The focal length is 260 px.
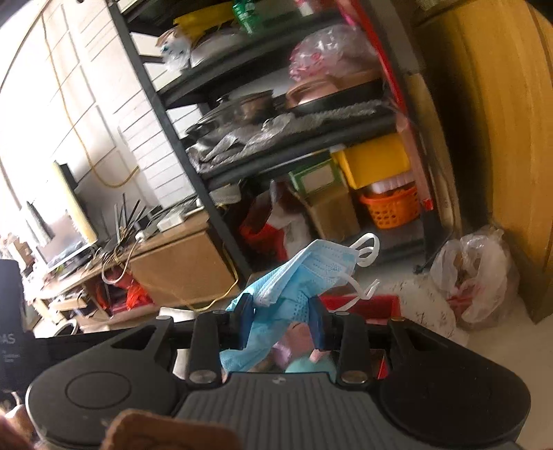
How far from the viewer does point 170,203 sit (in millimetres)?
1075

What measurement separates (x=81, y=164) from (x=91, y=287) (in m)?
0.658

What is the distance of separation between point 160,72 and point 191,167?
0.530 metres

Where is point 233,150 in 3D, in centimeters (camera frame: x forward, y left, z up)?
(59.8, 11.0, 21.9)

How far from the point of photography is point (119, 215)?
43.15 inches

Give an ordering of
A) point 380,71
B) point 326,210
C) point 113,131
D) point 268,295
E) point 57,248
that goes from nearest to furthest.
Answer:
1. point 268,295
2. point 380,71
3. point 326,210
4. point 113,131
5. point 57,248

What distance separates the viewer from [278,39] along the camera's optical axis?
0.441 meters

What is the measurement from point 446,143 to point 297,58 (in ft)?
1.335

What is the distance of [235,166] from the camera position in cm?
62.6

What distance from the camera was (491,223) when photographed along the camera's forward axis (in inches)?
23.48

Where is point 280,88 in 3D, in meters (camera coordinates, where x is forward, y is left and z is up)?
(0.825, -0.006, 0.554)

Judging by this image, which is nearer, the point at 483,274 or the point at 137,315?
the point at 483,274

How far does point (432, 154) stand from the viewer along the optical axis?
0.509 metres

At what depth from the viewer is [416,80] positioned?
17.25 inches

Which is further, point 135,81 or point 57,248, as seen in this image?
point 57,248

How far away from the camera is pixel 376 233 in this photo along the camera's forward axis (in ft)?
2.529

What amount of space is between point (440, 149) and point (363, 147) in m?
0.205

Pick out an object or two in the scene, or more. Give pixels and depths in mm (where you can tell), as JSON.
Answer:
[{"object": "red box", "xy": [363, 301]}, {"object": "plastic bag", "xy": [474, 277], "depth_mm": 481}, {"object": "crumpled blue face mask", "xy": [303, 273], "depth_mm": 132}]
